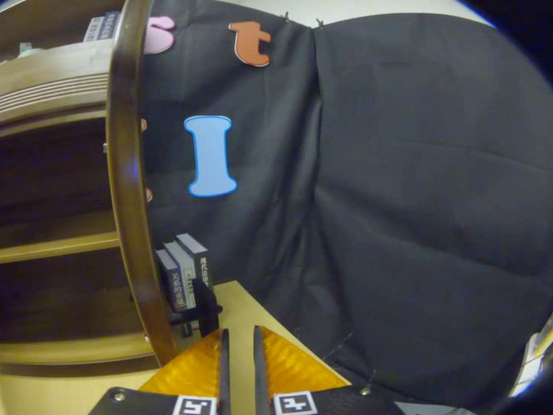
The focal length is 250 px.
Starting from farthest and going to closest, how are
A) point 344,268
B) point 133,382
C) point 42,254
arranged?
point 344,268
point 133,382
point 42,254

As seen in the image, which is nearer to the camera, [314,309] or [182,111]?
[182,111]

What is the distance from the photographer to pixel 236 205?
86.6cm

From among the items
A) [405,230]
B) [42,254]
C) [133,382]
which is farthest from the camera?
[405,230]

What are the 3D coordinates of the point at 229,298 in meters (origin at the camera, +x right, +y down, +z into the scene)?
(-0.153, 0.351, 0.761)

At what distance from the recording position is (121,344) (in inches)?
15.78

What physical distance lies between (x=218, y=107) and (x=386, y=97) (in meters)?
0.568

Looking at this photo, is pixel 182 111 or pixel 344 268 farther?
pixel 344 268

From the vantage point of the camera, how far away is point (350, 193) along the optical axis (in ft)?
2.735

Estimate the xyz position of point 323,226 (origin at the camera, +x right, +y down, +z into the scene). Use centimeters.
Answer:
(19.1, 8.3, 96.2)

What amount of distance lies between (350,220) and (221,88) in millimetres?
702

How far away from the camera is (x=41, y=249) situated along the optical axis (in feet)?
0.666

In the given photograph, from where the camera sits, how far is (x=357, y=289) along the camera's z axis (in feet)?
2.784

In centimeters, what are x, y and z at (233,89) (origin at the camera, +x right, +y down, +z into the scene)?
(-13.6, -49.0, 78.3)

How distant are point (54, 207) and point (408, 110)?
989 mm

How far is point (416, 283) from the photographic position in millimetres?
661

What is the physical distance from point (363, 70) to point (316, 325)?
1.280 metres

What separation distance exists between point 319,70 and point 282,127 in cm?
35.6

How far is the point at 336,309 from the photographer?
3.309 ft

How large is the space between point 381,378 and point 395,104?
3.906 feet

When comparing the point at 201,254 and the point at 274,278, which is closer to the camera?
the point at 201,254

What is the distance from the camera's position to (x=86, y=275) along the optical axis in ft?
1.691

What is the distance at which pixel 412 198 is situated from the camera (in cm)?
65.0
